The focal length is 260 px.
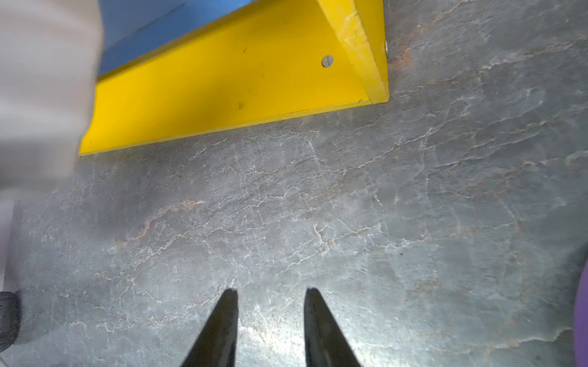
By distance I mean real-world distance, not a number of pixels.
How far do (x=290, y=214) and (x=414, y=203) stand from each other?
0.093m

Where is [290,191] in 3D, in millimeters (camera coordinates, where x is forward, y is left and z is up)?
(223, 4, -5)

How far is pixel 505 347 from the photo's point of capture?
163mm

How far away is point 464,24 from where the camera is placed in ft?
0.574

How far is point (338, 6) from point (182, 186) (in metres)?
0.247

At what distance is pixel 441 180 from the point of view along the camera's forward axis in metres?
0.178

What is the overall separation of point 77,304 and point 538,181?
0.534m

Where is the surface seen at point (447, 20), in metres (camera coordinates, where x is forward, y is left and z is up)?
(0.179, -0.105, 0.105)

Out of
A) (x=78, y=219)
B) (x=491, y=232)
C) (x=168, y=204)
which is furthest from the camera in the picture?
(x=78, y=219)

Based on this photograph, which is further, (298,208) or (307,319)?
(298,208)

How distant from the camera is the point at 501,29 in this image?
0.547 feet

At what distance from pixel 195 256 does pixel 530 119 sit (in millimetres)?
283

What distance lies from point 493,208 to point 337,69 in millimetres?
132

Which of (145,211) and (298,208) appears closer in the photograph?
(298,208)

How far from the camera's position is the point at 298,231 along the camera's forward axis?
0.219 meters

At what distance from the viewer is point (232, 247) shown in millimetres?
246

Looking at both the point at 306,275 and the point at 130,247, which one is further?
the point at 130,247

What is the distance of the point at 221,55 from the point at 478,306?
277mm

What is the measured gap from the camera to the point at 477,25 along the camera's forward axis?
0.564ft

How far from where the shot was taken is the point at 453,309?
17.3 centimetres

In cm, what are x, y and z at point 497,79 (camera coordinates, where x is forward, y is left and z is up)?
(16.7, -12.5, 6.1)

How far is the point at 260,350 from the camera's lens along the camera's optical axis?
22.8 centimetres

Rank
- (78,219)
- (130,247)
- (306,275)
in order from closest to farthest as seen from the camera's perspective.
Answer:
(306,275) → (130,247) → (78,219)
